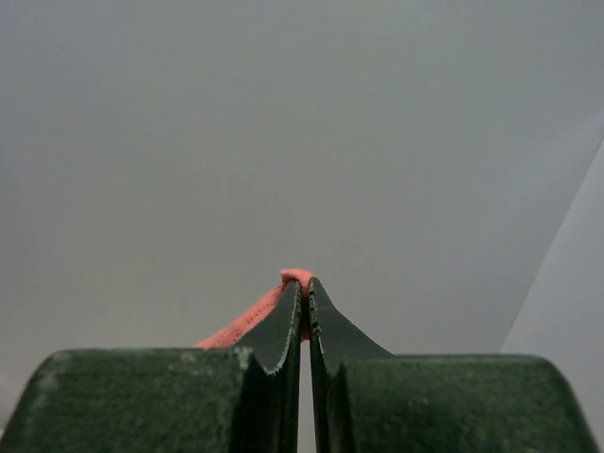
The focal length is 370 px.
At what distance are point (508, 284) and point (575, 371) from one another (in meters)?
0.173

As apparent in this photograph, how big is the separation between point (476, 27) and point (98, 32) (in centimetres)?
56.3

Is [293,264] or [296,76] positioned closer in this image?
[296,76]

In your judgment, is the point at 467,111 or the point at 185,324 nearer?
the point at 467,111

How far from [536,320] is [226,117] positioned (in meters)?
0.599

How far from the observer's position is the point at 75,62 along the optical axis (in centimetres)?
57.0

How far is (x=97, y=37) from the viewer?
558mm

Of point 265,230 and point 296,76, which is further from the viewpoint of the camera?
point 265,230

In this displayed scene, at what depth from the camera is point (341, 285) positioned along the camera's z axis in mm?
655

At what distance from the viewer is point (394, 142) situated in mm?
584

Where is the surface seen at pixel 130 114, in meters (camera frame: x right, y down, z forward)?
(-0.286, -0.188, 0.589)

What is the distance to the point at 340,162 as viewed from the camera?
23.48 inches

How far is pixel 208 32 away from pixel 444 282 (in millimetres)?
554

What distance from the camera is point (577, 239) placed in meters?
0.562

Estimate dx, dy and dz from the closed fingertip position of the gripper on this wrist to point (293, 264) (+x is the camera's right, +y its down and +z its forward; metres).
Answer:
(-0.027, 0.038, 0.499)

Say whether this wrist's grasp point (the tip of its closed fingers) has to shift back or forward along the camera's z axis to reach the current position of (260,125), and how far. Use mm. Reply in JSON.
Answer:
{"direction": "forward", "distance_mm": 436}

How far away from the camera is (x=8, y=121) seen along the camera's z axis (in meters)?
0.600

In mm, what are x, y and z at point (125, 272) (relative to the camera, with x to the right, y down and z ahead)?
(-334, 72, 667)

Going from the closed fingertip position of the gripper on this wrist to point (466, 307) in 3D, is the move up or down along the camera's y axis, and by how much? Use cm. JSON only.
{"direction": "down", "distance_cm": 11.5}

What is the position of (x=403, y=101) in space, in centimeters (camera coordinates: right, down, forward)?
(14.4, -20.1, 56.7)

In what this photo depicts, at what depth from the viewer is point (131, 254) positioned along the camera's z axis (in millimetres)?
657

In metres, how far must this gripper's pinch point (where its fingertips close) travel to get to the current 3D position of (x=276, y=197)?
0.477

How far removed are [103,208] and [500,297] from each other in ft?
2.327

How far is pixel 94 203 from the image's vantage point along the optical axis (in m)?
0.633

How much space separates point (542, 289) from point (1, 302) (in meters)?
0.976
